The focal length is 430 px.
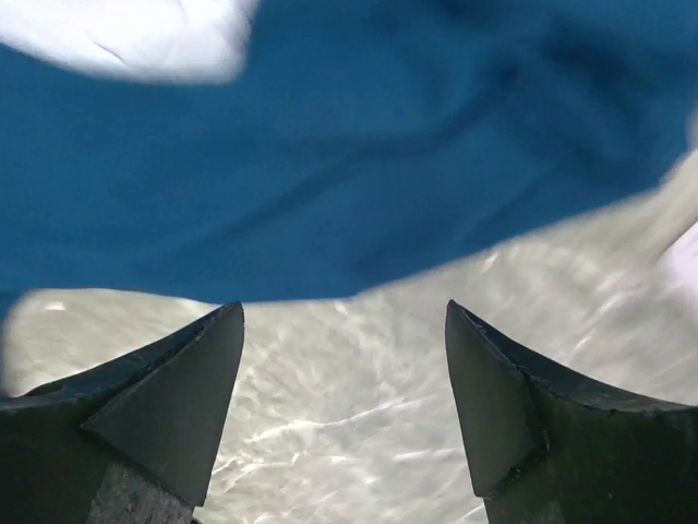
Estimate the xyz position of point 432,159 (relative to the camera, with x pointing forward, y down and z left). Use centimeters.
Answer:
(23.7, -5.5, -4.1)

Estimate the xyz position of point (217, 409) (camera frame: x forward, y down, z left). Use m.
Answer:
(0.121, 0.043, 0.040)

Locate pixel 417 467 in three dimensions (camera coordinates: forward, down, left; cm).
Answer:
(31.1, 15.2, -4.3)

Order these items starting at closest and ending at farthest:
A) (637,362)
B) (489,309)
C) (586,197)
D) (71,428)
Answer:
(71,428) < (586,197) < (489,309) < (637,362)

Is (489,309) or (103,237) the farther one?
(489,309)

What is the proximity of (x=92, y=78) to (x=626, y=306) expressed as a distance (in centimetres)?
34.3

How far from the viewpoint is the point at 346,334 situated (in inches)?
10.76

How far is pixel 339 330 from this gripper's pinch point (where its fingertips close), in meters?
0.126

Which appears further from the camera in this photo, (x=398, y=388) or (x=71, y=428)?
(x=398, y=388)

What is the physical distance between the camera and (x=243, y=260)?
24.7 centimetres

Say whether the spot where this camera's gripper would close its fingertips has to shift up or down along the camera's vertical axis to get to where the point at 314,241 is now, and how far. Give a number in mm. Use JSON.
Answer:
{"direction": "up", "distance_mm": 29}

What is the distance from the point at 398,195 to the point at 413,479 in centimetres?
21.2

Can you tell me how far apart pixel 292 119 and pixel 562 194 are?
0.160 meters

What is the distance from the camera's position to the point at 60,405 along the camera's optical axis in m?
0.061

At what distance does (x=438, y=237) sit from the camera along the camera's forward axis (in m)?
0.255

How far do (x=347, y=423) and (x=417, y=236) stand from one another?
0.140 metres

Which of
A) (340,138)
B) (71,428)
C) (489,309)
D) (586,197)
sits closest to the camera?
(71,428)

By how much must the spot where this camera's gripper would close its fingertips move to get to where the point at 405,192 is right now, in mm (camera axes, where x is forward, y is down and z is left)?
(93, -56, -32)

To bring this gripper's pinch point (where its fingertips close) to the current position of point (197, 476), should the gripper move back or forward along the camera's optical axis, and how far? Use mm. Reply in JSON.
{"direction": "back", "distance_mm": 42}

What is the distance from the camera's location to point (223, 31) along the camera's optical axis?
21.3 cm

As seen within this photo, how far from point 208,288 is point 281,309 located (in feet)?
0.148

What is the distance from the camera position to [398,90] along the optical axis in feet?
0.737

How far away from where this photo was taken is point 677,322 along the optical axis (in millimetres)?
287

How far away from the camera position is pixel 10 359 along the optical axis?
10.40 inches

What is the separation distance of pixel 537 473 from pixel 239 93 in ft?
0.707

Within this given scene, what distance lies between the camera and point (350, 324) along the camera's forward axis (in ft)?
0.891
